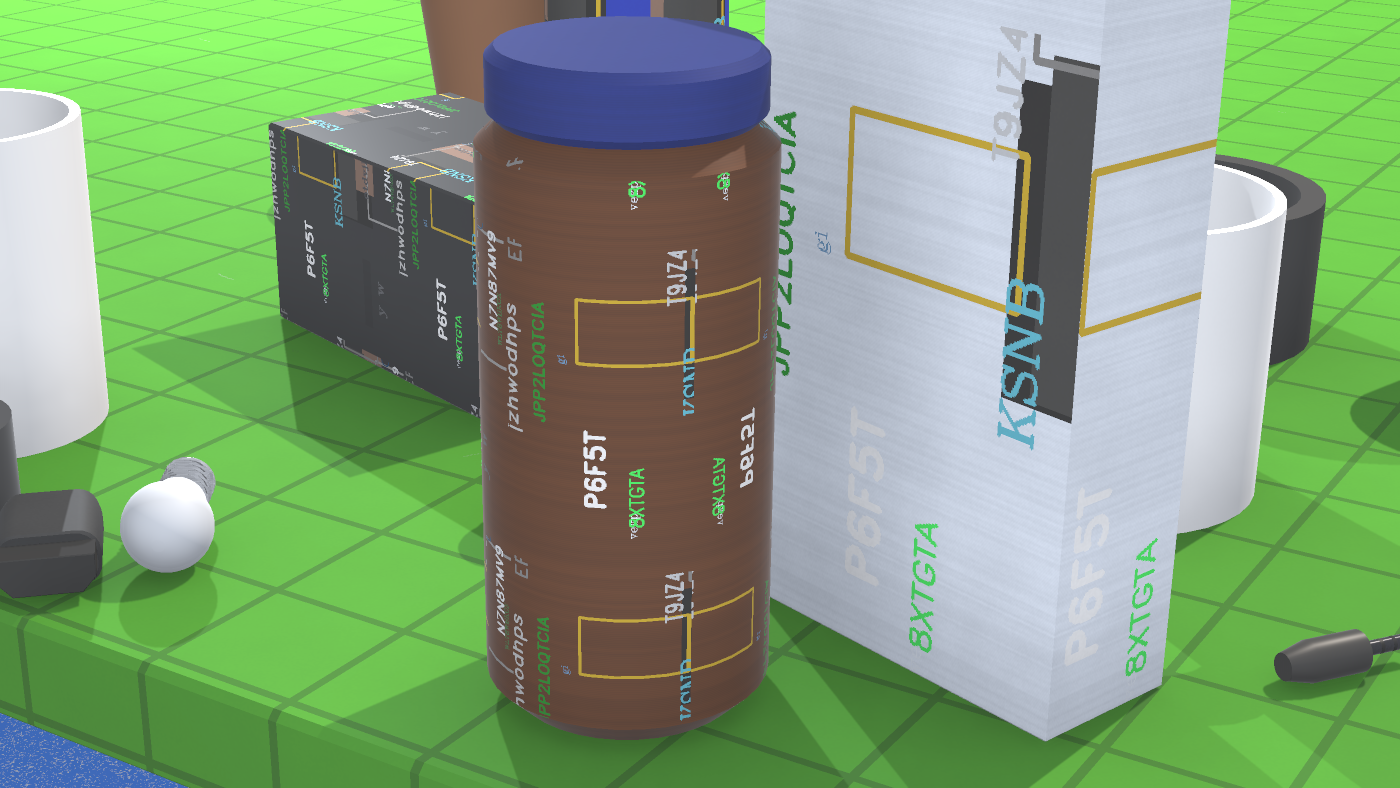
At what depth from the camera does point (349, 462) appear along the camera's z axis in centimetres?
60.2

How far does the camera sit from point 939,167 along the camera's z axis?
0.448 m

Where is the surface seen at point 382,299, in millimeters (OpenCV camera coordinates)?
(-98, -29, 660)

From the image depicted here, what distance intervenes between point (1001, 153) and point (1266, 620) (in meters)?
0.154

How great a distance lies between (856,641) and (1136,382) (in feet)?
0.327

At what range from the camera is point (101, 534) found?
21.01 inches

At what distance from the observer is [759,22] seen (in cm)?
117.7

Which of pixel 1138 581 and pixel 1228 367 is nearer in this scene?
pixel 1138 581

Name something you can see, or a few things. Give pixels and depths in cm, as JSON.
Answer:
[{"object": "plug", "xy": [1331, 656], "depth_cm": 48.5}, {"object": "bulb", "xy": [171, 518], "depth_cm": 52.3}]

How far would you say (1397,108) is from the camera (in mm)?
1008

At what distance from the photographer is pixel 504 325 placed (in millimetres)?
434

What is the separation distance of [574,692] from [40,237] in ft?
0.756

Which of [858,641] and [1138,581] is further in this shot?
[858,641]

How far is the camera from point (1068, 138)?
419mm

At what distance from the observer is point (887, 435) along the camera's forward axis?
479 mm

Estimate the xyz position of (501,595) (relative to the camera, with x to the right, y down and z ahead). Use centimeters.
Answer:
(-4.3, 4.3, 45.9)

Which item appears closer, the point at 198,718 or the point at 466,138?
the point at 198,718

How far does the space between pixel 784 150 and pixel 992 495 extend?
0.092 m
